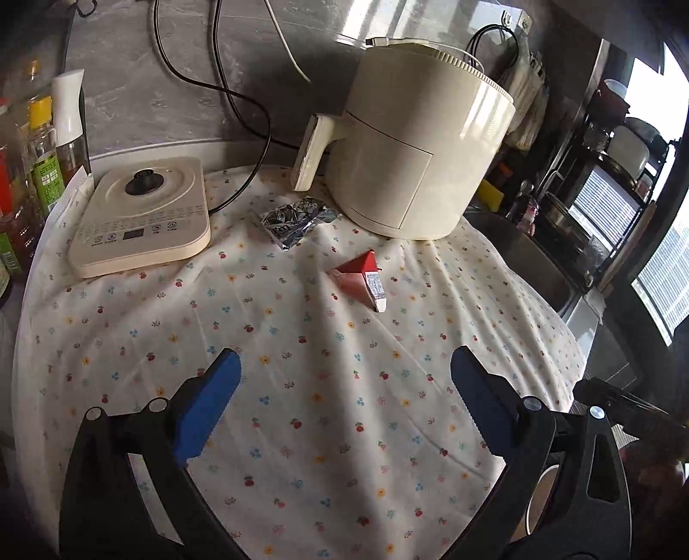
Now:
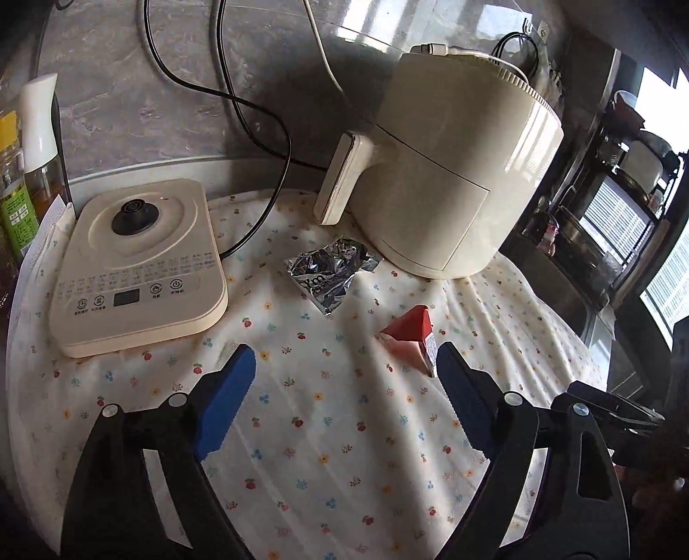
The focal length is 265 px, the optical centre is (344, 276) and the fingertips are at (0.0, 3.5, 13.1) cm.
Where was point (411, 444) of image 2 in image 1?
[345, 359]
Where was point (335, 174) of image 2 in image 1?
[304, 149]
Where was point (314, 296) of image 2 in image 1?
[279, 240]
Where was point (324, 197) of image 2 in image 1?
[297, 168]
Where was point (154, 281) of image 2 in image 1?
[156, 223]
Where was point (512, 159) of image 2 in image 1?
[465, 129]
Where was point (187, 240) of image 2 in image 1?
[184, 198]
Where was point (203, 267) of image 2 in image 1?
[193, 214]
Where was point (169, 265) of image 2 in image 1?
[167, 213]
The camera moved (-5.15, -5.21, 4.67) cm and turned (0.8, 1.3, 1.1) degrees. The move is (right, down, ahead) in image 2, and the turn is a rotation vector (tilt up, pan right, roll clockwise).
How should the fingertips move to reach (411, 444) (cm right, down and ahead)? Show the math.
Match in image 1: (345, 359)
Lens distortion: too large to triangulate
Depth by eye ≈ 16.1 cm
Right of the camera ≈ 5.0 cm
Down from the camera ≈ 12.4 cm
From the fingertips = (right, down, depth) − fingertips = (5.0, 12.4, 16.1) − (0.0, 3.5, 13.1) = (5.0, 8.9, 3.0) cm
Between the fingers? no
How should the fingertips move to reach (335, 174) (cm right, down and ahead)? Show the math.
Match in image 1: (304, 149)
Lens distortion: too large to triangulate
Depth by eye ≈ 26.4 cm
Right of the camera ≈ -0.9 cm
Down from the camera ≈ -10.6 cm
From the fingertips = (right, down, depth) − fingertips = (-0.9, -10.6, 26.4) − (0.0, 3.5, 13.1) = (-0.9, -14.1, 13.3) cm
Between the fingers? no
